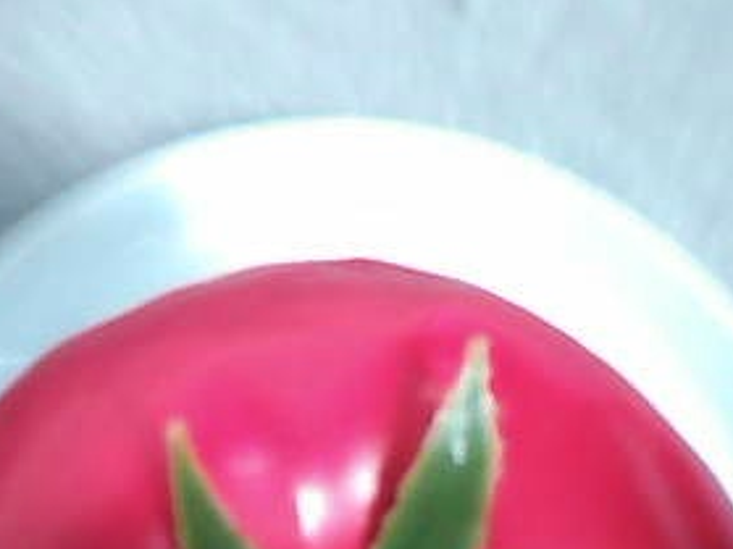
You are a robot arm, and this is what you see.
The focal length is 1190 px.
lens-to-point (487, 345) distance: 101 millimeters
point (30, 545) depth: 89 millimeters
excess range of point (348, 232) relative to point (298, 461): 153 millimeters
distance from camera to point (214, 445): 91 millimeters
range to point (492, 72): 272 millimeters
